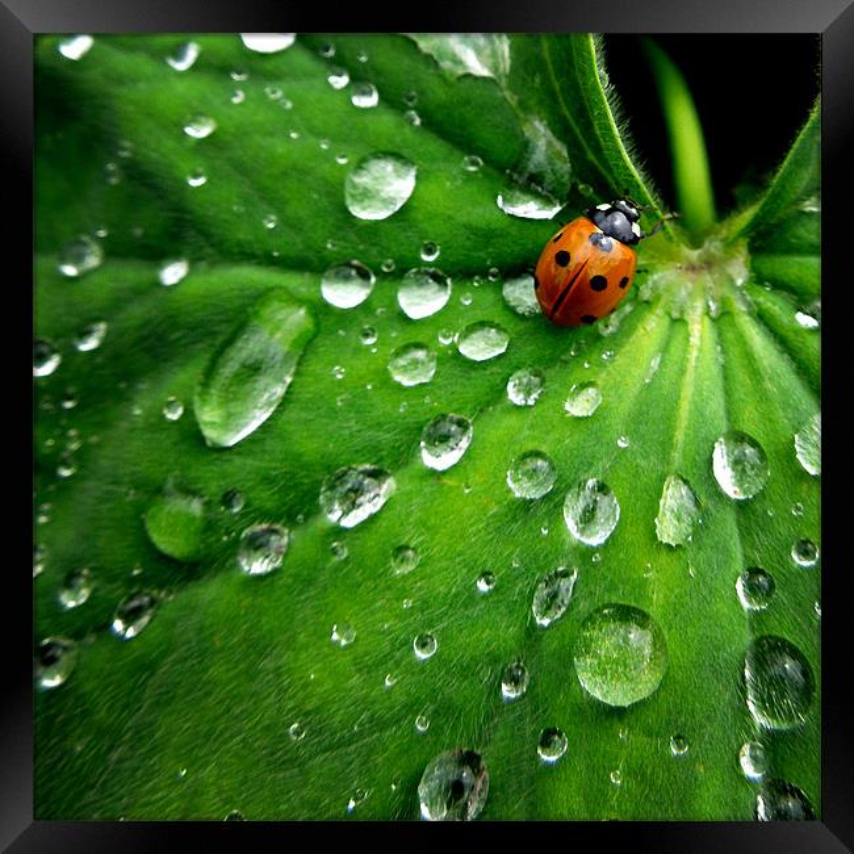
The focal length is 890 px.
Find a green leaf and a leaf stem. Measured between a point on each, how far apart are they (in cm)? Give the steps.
Green leaf: pixel (381, 451), depth ≈ 5.0 cm
Leaf stem: pixel (683, 142), depth ≈ 5.9 cm
Offset across the image ≈ 2.8 cm
Depth offset = 5.9 - 5.0 = 0.9 cm
Total distance = √(offset across the image² + depth offset²) = √(2.8² + 0.9²) = 2.9 cm
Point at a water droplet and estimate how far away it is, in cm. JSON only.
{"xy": [252, 369], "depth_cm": 5.0}
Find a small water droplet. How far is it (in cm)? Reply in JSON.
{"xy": [620, 654], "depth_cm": 4.7}
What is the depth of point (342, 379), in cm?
5.0
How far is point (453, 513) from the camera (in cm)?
4.9
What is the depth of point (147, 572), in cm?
4.8
